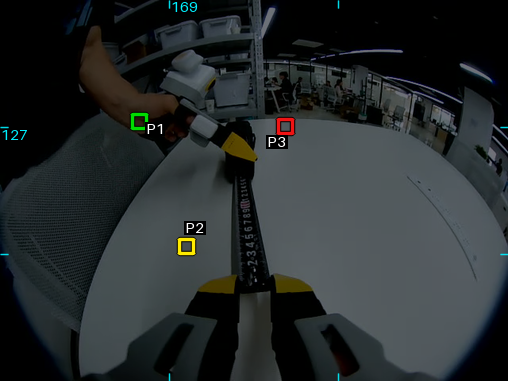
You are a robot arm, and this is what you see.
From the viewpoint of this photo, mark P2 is 17.4 cm away.
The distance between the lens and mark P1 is 19.3 cm.
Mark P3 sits 51.9 cm from the camera.
